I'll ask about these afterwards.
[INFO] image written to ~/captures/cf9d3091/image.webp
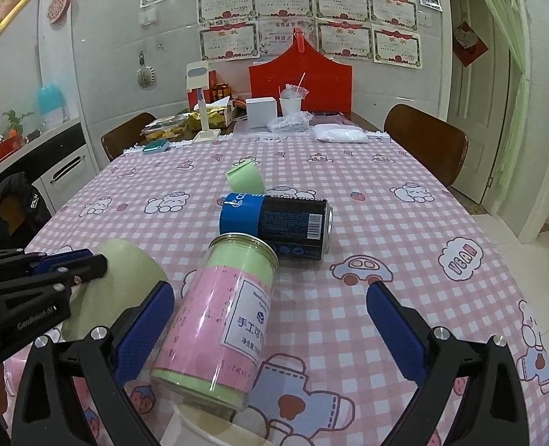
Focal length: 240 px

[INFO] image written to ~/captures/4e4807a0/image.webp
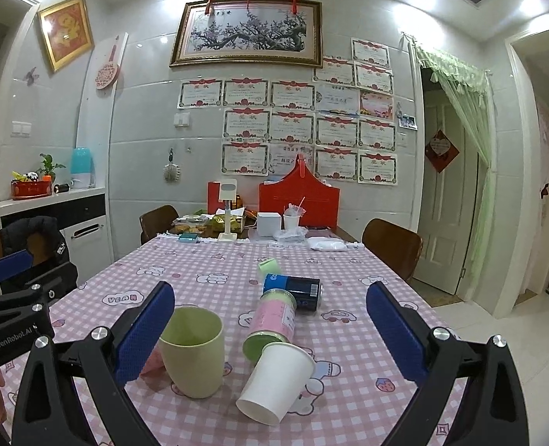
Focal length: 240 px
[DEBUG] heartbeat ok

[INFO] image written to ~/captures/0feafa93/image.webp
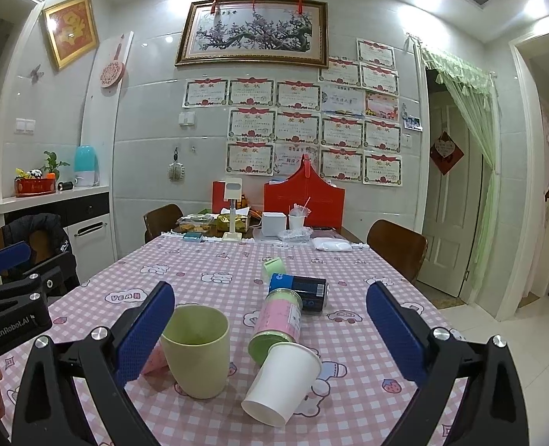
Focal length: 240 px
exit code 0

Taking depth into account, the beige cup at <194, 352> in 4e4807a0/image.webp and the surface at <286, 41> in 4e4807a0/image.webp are 1612mm apart.
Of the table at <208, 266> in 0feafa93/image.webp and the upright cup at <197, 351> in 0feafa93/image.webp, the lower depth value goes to the upright cup.
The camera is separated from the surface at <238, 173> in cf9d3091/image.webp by 335mm.
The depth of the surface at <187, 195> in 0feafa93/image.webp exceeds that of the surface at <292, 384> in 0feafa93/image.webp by 1189mm.
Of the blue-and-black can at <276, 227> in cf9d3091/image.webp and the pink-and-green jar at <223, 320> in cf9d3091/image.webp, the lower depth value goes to the pink-and-green jar.
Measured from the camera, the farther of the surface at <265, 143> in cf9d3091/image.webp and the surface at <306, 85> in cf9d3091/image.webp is the surface at <306, 85> in cf9d3091/image.webp.
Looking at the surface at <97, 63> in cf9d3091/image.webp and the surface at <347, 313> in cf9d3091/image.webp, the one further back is the surface at <97, 63> in cf9d3091/image.webp.
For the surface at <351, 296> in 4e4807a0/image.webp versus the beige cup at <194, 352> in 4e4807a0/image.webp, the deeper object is the surface at <351, 296> in 4e4807a0/image.webp.
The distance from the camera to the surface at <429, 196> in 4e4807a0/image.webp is 2057mm.
